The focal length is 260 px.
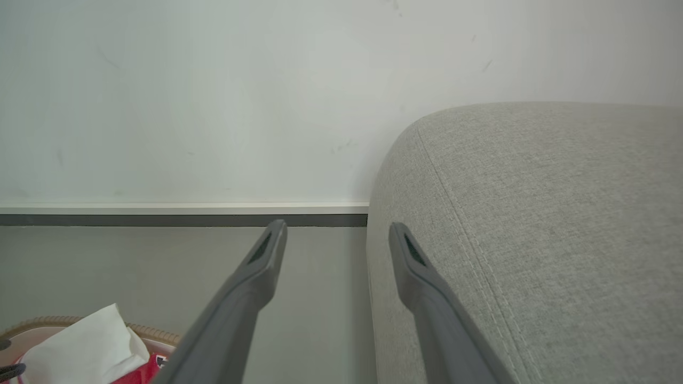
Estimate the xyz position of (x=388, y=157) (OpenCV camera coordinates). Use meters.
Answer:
(0.059, -0.068, 0.315)

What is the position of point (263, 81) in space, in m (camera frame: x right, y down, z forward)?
(-0.120, -0.208, 0.405)

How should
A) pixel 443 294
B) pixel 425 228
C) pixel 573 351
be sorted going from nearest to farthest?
pixel 443 294
pixel 573 351
pixel 425 228

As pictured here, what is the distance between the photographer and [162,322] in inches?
17.51

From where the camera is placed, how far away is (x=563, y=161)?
179mm

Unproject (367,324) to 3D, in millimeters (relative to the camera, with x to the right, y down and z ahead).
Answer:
(49, 197, 453)

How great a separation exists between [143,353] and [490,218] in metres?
0.367

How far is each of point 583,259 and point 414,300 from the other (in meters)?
0.112

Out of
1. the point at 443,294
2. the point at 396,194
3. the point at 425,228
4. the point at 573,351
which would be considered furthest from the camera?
the point at 396,194

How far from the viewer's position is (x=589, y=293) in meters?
0.115

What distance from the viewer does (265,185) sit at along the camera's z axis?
0.539 m

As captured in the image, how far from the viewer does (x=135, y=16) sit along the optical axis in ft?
1.128

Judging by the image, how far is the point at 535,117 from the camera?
0.766ft

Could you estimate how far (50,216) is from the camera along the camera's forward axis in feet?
1.940

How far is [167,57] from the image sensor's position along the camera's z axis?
0.381m

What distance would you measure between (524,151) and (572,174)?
38mm

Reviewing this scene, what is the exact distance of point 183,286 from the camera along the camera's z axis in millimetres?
500

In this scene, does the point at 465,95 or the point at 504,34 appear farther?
the point at 465,95

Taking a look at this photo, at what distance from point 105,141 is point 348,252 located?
518mm

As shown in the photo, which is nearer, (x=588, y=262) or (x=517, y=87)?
(x=588, y=262)

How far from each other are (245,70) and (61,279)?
0.564m

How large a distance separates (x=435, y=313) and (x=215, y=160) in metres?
0.524

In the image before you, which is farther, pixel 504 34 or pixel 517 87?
pixel 517 87
